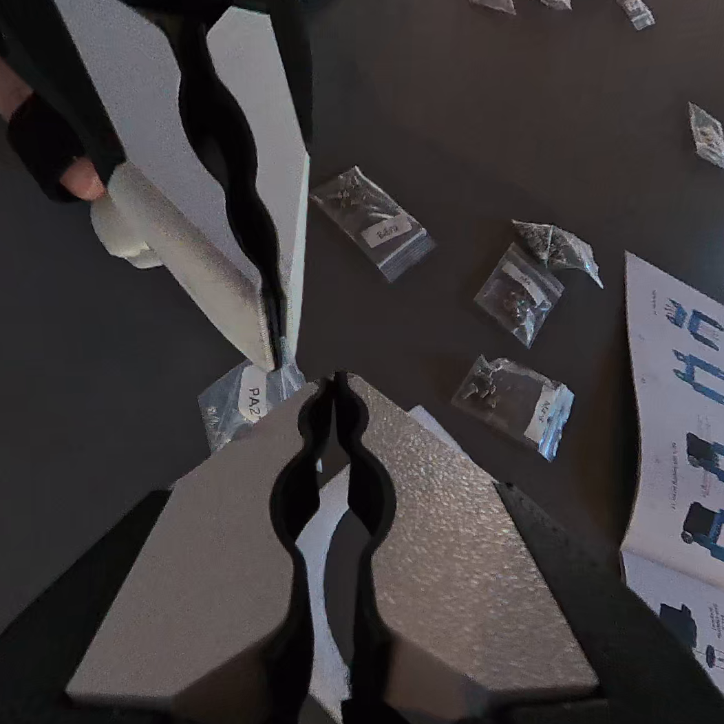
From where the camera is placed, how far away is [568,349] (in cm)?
32.3

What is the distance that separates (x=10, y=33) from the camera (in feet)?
0.433

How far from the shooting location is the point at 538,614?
0.232 feet

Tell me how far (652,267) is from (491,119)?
0.146 meters

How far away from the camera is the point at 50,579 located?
17.2cm

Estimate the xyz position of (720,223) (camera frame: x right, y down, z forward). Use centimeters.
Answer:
(27.4, -10.0, 45.5)

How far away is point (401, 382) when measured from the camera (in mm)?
266

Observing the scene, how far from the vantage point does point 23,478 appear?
0.599 ft

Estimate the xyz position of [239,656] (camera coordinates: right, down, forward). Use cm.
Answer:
(-1.5, 3.7, 6.3)

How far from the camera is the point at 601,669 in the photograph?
6.3 cm

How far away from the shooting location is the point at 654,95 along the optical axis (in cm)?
50.0

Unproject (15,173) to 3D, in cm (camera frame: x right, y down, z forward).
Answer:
(-14.3, -7.4, 23.4)

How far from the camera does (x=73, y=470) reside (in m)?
0.190
